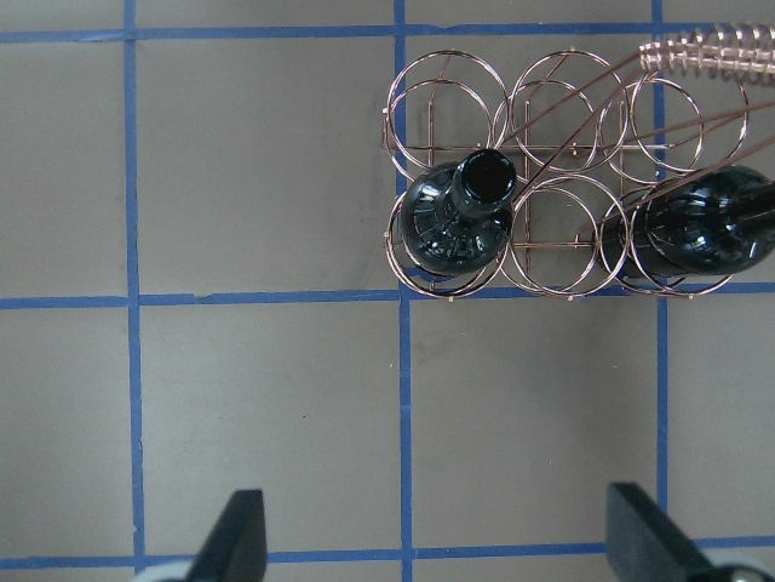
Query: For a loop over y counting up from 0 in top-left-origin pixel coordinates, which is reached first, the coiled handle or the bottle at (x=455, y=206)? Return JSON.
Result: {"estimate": "the coiled handle"}
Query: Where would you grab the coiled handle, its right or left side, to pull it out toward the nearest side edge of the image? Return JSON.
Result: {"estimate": "right"}
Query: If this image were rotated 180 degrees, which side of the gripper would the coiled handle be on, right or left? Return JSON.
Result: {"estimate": "left"}
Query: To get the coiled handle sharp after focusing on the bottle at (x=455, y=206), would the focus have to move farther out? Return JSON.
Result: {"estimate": "no"}
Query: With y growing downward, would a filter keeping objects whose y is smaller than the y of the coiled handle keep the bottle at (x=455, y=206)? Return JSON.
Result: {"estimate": "no"}
